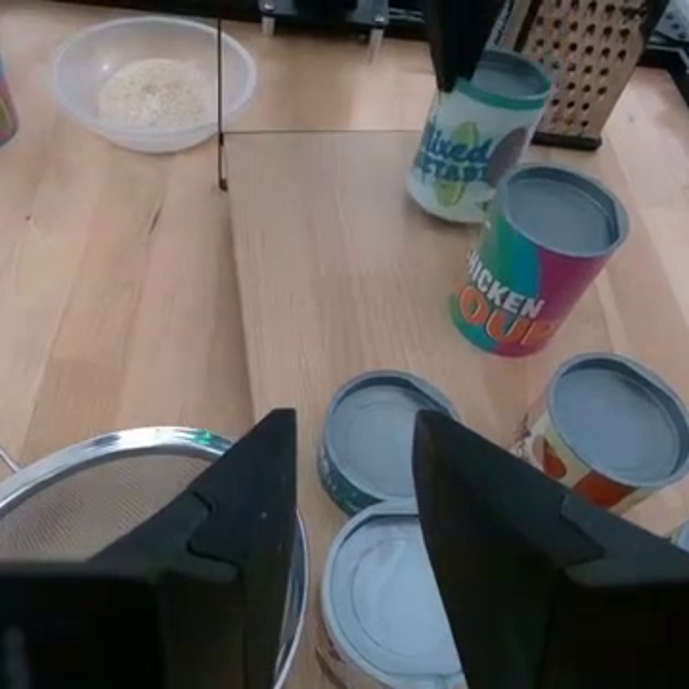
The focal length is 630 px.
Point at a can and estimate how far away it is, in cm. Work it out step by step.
Pixel: (555, 230)
Endpoints: (468, 337), (588, 176)
Span in the image = sqrt((588 - 468)^2 + (337 - 176)^2) = 201 px
Actual span ≈ 10.3 cm
Distance from the camera = focal length * actual span / span in the image = 630 * 10.3 / 201 = 32.3 cm
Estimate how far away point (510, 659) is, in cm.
7.0
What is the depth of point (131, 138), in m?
0.47
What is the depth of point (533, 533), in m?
0.07
